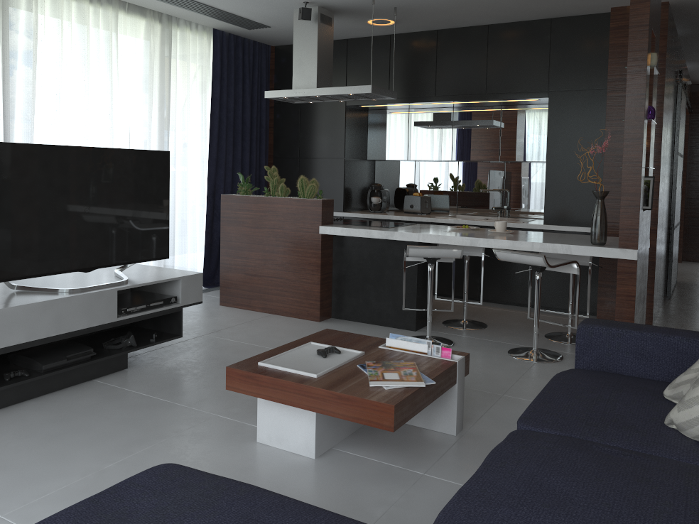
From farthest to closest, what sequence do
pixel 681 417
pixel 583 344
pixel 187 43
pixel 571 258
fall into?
pixel 187 43, pixel 571 258, pixel 583 344, pixel 681 417

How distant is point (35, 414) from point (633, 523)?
2.62m

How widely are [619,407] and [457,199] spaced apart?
4.34 meters

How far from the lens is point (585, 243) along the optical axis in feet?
13.1

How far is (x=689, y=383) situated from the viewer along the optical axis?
7.80 ft

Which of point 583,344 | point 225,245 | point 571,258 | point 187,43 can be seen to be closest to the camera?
point 583,344

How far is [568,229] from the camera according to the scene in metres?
5.38

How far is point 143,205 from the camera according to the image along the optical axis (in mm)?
3884

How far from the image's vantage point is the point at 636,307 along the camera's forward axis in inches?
152

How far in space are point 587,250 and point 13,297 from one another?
3250 millimetres

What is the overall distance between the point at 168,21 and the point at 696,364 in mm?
4995

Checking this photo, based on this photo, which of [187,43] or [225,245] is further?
[187,43]

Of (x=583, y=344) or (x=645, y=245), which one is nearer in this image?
(x=583, y=344)

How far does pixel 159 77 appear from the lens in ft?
18.4

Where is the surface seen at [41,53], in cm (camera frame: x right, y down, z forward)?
(-230, -155, 456)

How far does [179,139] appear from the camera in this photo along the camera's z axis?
5.88m

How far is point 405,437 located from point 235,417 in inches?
32.2

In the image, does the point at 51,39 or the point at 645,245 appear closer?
the point at 645,245

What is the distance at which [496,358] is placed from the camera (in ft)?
13.5

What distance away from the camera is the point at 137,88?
5.35 meters

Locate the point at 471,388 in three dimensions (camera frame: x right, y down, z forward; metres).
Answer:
(0.67, 0.70, 3.55)

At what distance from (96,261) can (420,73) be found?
11.9 feet

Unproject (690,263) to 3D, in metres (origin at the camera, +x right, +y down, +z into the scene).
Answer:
(4.82, 0.02, 8.89)
